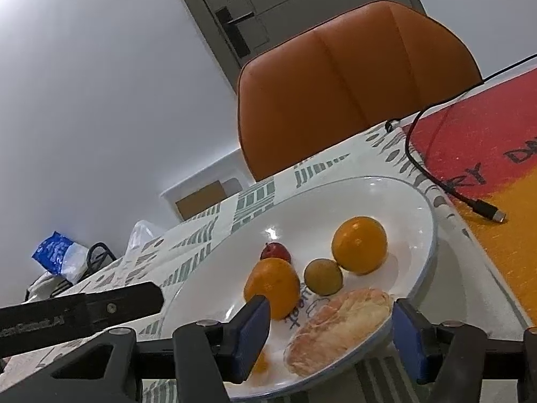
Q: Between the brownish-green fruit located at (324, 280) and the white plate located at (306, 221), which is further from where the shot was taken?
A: white plate
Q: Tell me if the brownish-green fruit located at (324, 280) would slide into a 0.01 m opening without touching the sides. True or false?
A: False.
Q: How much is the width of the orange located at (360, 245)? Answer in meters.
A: 0.035
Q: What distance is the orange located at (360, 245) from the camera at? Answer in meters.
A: 0.248
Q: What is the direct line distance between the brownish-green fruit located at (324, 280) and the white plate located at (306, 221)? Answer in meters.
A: 0.083
